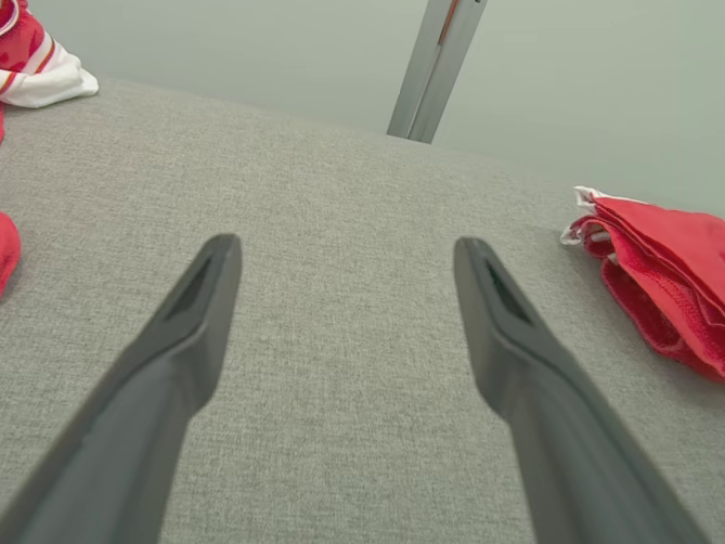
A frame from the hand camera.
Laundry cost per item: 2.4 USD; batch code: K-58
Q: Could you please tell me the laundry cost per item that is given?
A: The laundry cost given is 2.4 USD per item.
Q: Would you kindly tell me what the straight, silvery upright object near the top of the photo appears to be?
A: It appears to be a grey metal post with a groove along its length.
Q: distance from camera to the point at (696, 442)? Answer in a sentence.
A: The point at (696, 442) lies at roughly 275 millimetres from the camera.
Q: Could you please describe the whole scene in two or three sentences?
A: Two grey gripper fingers reach over a mostly empty grey surface with a woven, fabric-like texture. Folded red cloth with a little white lies at the right edge, and more red and white cloth is partly visible at the left edge. Behind the surface are a plain pale grey-green background and a silvery metal post.
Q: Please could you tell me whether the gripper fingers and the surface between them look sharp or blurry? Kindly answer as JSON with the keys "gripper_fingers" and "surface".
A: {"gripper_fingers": "blurry", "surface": "sharp"}
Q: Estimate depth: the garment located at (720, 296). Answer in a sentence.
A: The garment located at (720, 296) is at a depth of 284 millimetres.
